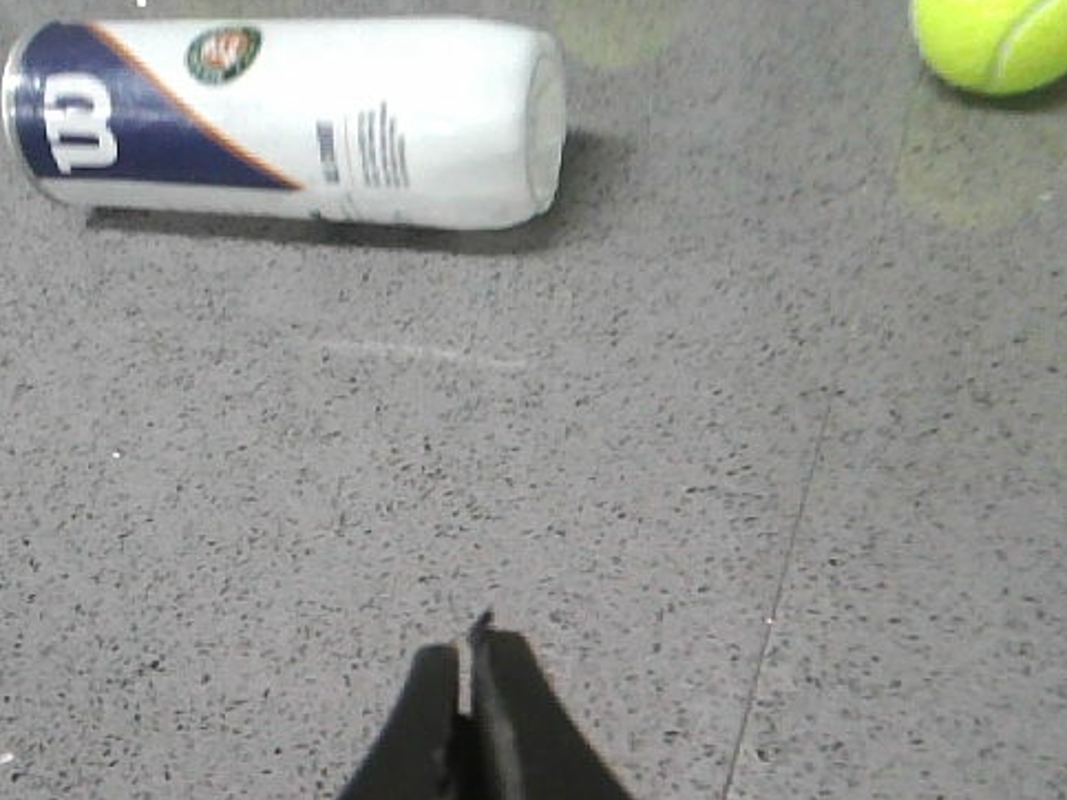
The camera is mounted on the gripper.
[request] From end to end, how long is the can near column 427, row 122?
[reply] About 20.5 cm.
